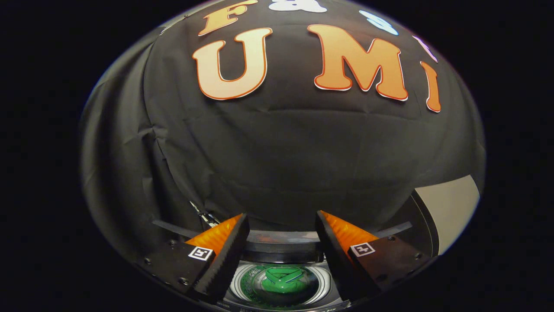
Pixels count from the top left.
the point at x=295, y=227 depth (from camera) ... 71.6 centimetres.
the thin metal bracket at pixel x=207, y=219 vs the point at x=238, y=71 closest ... The point at x=238, y=71.
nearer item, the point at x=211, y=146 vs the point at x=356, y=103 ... The point at x=356, y=103.
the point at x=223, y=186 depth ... 63.6 centimetres.
